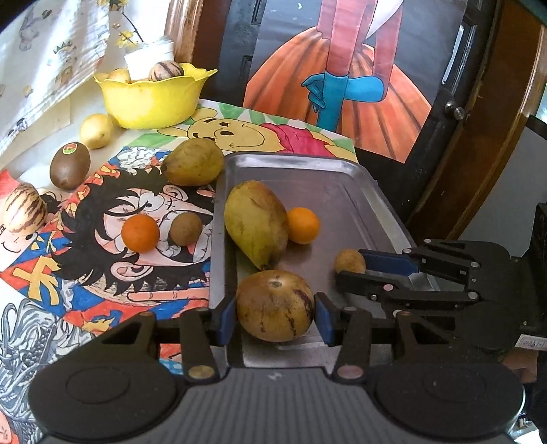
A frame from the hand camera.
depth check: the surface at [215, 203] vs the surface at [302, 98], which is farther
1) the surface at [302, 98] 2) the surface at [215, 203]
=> 1)
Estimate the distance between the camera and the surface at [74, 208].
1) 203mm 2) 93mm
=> 1)
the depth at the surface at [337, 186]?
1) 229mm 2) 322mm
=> 2)
